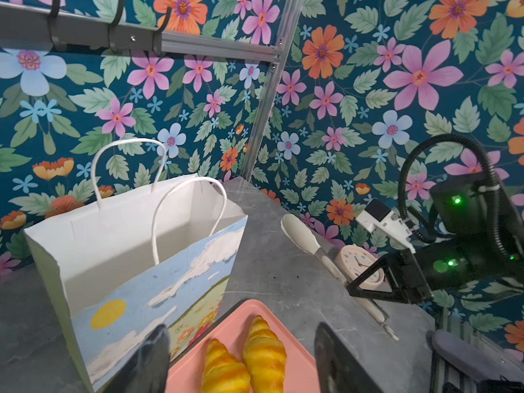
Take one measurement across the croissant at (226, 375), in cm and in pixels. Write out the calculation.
Actual span: about 7.5 cm
Opposite edges: (202, 375), (248, 375)
Apparent span = 248 - 202 = 46 px
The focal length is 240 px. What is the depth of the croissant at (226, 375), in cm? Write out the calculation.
Distance = focal length * actual span / apparent span = 240 * 7.5 / 46 = 39.1 cm
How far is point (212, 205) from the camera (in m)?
0.35
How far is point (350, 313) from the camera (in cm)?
57.5
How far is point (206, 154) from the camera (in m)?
0.74
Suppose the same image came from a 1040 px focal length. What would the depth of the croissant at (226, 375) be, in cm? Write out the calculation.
Distance = focal length * actual span / apparent span = 1040 * 7.5 / 46 = 169.6 cm
